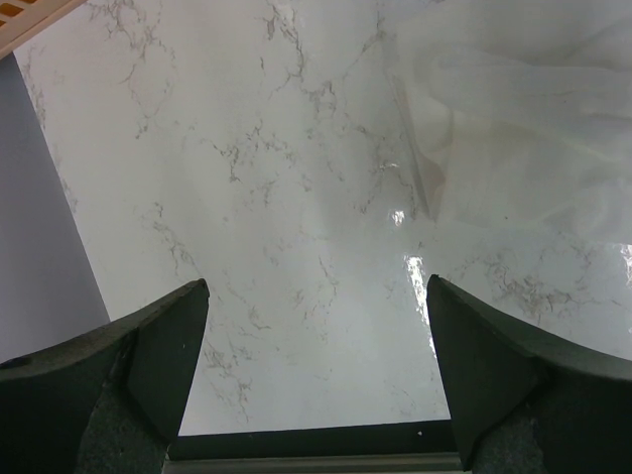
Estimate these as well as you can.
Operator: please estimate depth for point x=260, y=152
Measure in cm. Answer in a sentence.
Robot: Point x=260, y=152 sits 26.6 cm from the camera.
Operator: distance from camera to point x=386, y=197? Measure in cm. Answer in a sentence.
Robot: Point x=386, y=197 has a depth from the camera of 24.5 cm.
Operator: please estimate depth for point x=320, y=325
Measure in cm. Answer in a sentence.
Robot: Along the camera's viewing axis, point x=320, y=325 is 27.8 cm out.
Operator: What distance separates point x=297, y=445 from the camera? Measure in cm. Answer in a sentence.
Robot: The distance between the lens and point x=297, y=445 is 30.9 cm.
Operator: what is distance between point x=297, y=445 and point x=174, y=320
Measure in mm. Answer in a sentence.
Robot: The distance of point x=297, y=445 from point x=174, y=320 is about 241 mm.
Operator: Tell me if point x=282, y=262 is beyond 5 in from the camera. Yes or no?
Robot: yes
